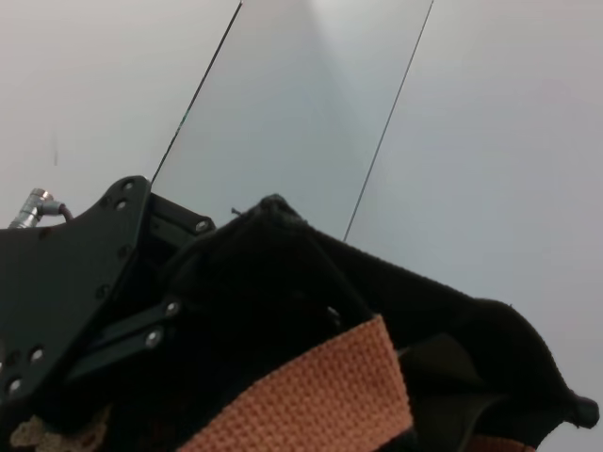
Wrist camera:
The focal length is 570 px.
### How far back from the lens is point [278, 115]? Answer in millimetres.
About 877 millimetres.

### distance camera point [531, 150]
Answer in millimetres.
About 657 millimetres.

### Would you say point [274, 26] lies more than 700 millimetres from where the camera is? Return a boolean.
True

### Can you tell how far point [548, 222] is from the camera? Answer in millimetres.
About 609 millimetres.

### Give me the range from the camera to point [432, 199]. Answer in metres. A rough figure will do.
About 0.69 metres.

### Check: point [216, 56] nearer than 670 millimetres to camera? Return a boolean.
False

